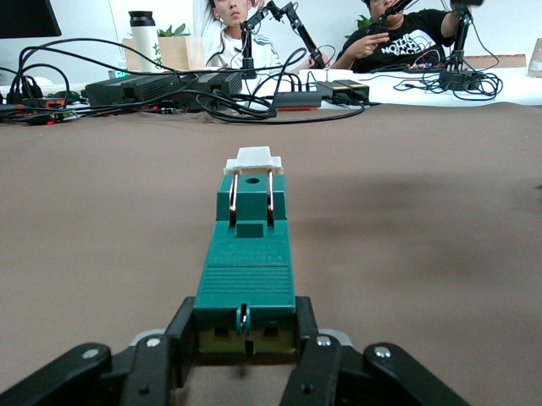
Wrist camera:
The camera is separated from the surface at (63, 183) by 34.8 cm.
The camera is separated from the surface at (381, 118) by 54.0 cm.
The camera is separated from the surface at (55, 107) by 68.8 cm.
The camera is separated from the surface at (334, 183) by 31.7 cm.
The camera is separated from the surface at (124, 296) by 18.9 cm.
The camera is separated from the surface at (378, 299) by 17.9 cm.
